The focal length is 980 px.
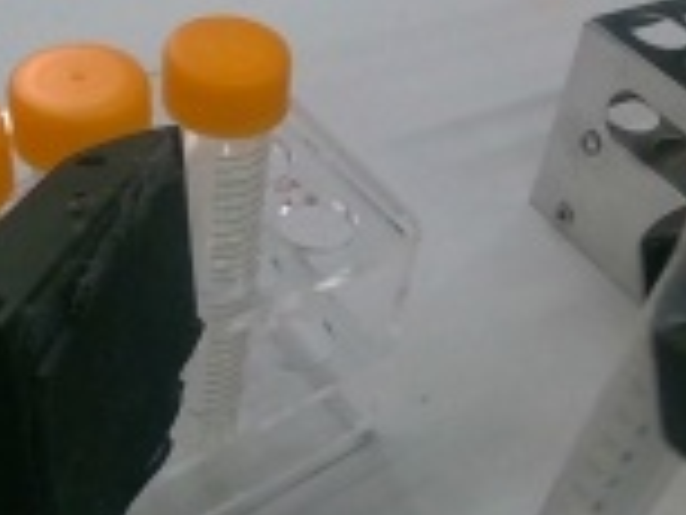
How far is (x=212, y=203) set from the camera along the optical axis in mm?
174

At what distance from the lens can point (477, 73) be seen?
1.258 feet

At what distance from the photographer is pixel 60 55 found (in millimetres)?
153

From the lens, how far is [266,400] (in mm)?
235

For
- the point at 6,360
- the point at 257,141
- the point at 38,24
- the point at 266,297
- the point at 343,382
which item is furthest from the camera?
the point at 38,24

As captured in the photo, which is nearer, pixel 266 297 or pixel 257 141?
pixel 257 141

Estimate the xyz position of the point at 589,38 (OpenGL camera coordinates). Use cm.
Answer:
(7.4, 6.5, -28.1)

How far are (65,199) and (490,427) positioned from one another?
0.193 metres

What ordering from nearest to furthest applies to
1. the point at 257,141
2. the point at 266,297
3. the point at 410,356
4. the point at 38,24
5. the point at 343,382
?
1. the point at 257,141
2. the point at 266,297
3. the point at 343,382
4. the point at 410,356
5. the point at 38,24

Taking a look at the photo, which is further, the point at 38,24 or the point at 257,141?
the point at 38,24

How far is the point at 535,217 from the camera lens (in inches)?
12.83

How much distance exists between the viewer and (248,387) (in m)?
0.232

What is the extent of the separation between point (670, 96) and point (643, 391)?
15.0cm

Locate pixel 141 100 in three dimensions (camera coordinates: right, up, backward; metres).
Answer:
(-0.030, 0.024, -0.151)

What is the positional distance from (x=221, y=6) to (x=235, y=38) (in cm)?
24.5

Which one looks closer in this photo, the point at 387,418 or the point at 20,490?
the point at 20,490

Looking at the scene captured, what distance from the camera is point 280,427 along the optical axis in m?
0.255

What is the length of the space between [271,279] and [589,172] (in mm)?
139

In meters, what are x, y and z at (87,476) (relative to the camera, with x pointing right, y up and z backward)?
(-0.020, -0.017, -0.082)

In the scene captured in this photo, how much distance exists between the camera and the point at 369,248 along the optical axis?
0.206 m

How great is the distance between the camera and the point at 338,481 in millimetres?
248

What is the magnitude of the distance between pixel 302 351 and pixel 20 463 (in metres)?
0.161

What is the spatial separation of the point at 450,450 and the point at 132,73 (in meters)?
0.144
